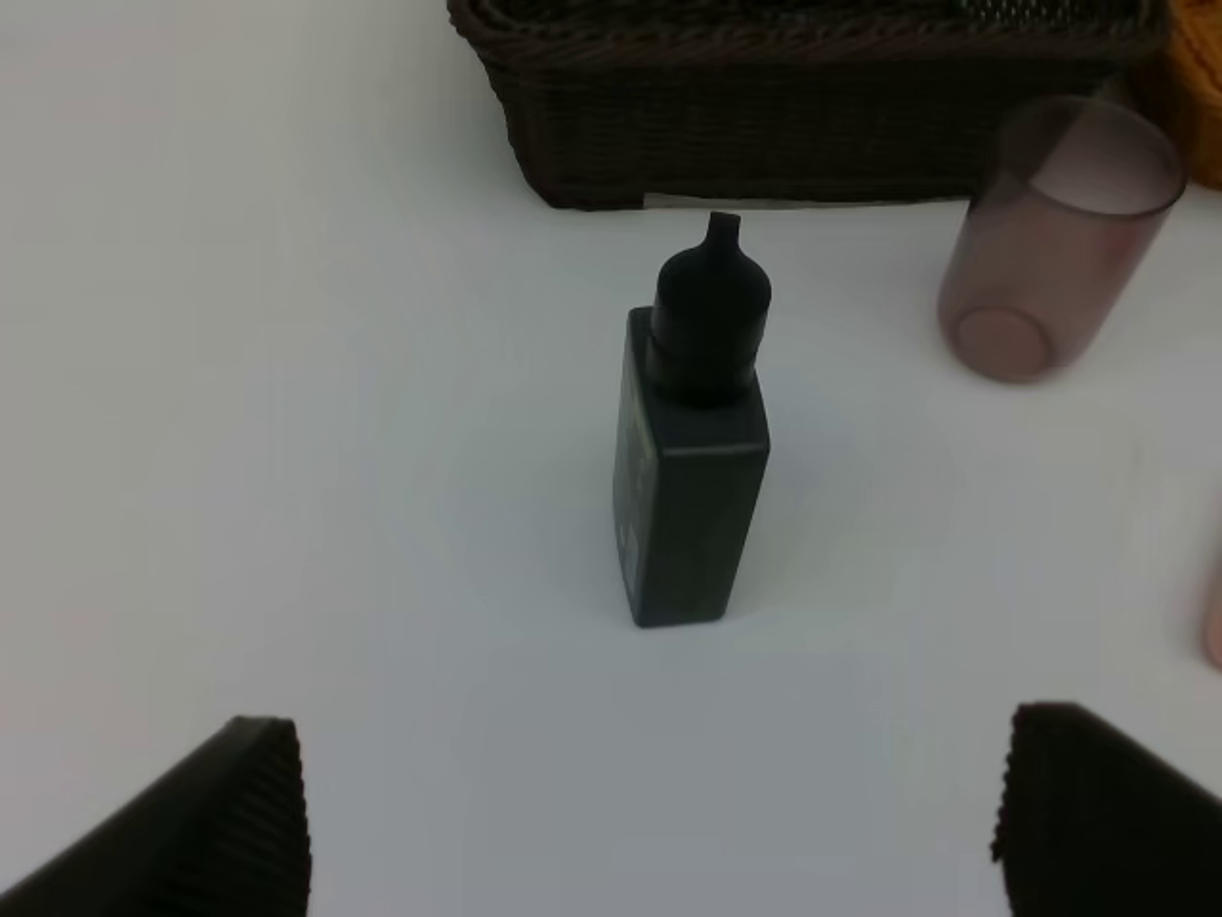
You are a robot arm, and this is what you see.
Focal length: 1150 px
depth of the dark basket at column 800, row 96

About 19.1 inches.

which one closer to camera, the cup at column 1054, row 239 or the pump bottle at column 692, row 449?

The pump bottle.

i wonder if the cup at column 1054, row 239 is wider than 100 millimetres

No.

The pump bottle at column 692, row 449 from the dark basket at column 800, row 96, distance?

About 8.8 inches.

